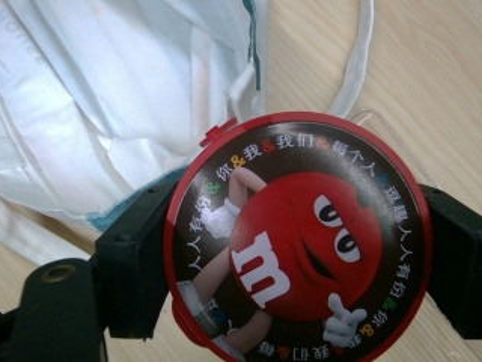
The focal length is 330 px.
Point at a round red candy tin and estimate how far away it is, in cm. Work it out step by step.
Position in the image: (298, 245)
Edges: (166, 236), (430, 236)
Apparent span = 430 - 166 = 264 px
Physical span ≈ 6.2 cm
Depth = focal length * physical span / apparent span = 330 * 6.2 / 264 = 7.8 cm
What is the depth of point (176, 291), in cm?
7.7
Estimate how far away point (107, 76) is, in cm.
27.7
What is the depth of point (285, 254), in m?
0.075
